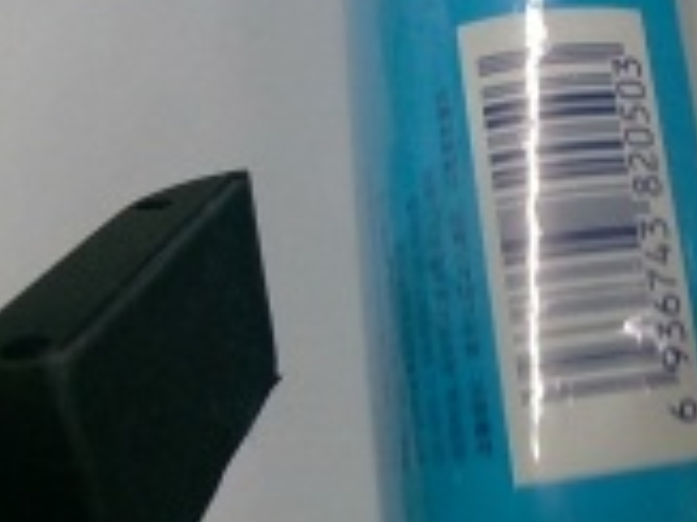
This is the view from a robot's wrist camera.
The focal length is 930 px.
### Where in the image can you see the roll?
(575, 233)

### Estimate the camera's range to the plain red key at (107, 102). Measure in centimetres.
Not in frame

